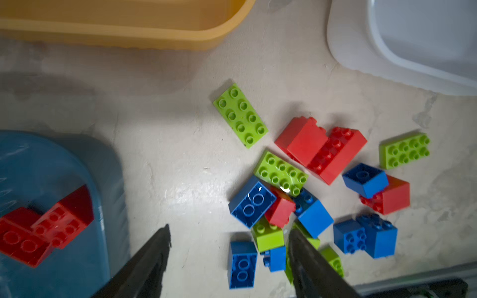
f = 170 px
Question: Where along the depth axis is the blue brick at <249, 205>, counting from the camera? Roughly is fine.
Answer: 19 cm

Question: Sideways distance, fingertips to the blue brick at <249, 205>? Roughly is fine.
Answer: Right 2 cm

Question: How much farther forward along the tool axis is the lime green brick at <405, 150> than the fingertips? Roughly is fine.
Answer: 14 cm

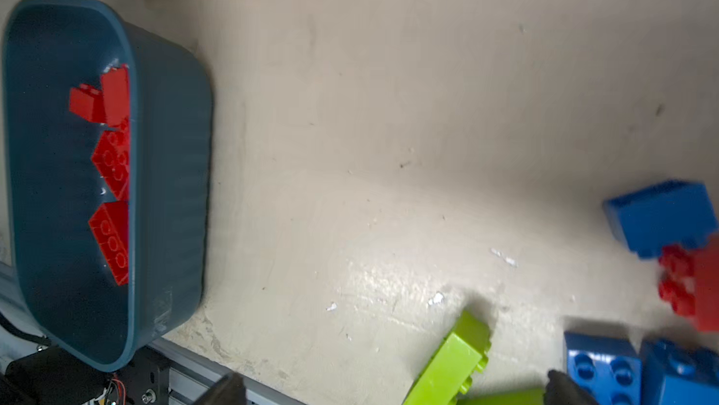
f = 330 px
Question: Where along the depth axis is the lime green lego at <460, 355>, counting from the camera? Roughly is fine.
Answer: 18 cm

Question: Sideways distance, fingertips to the lime green lego at <460, 355>? Roughly is fine.
Answer: Right 3 cm

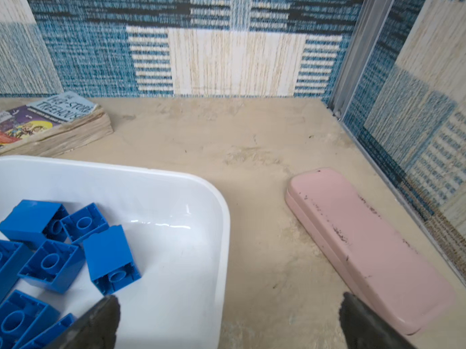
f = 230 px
Question: Where along the depth axis is the tall blue lego at <114, 271>, counting from the camera? Roughly is fine.
Answer: 18 cm

Question: Sideways distance, fingertips to the pink case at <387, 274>? Roughly is fine.
Answer: Right 13 cm

